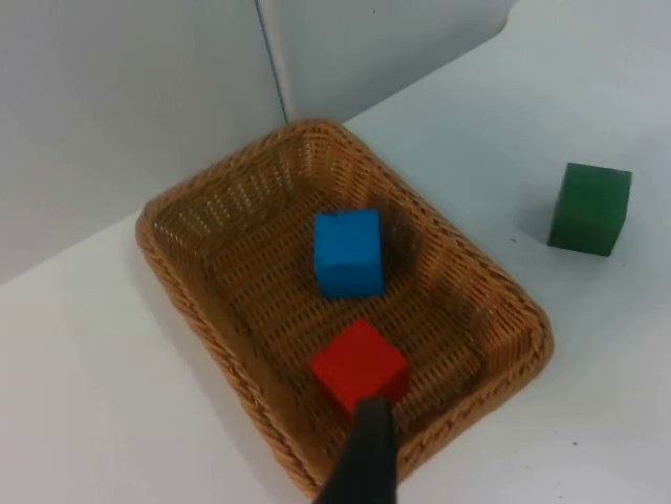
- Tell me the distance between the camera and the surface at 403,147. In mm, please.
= 616
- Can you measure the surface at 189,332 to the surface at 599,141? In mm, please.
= 402
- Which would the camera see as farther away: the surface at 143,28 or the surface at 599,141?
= surface at 599,141
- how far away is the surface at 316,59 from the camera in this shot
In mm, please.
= 607
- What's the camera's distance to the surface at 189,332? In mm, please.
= 529
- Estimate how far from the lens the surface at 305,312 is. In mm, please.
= 513
